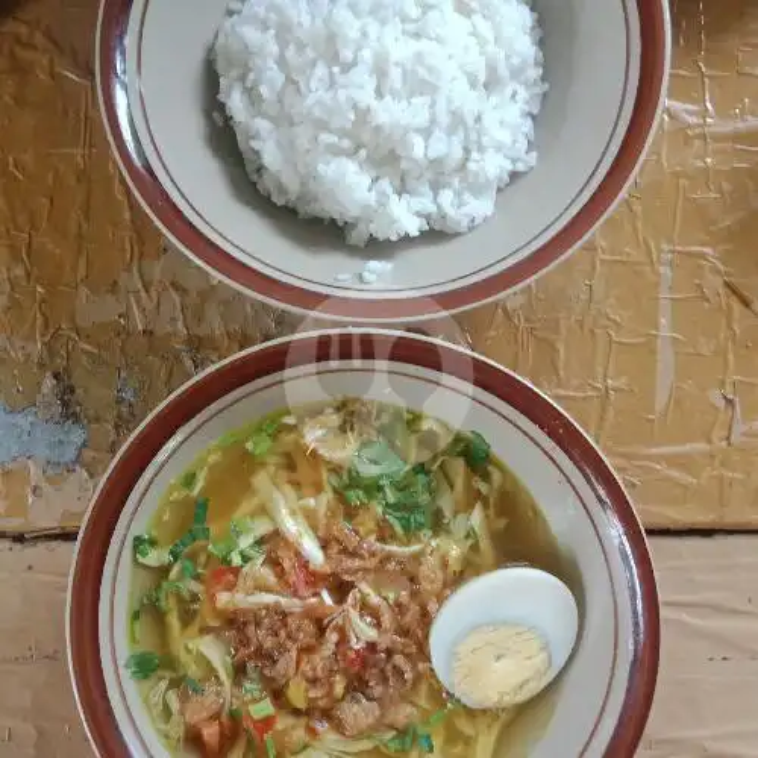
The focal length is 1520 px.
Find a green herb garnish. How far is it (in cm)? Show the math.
Pixel: (390, 488)
Edge pixels: (350, 466), (431, 513)
Size in pixels = √((431 - 350)² + (513 - 466)²) = 94 px
Real size ≈ 3.2 cm
Distance from the camera = focal length × real size / size in pixels = 1520 × 3.2 / 94 = 51.7 cm
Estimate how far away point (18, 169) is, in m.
0.551
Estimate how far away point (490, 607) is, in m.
0.507
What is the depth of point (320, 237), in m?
0.513
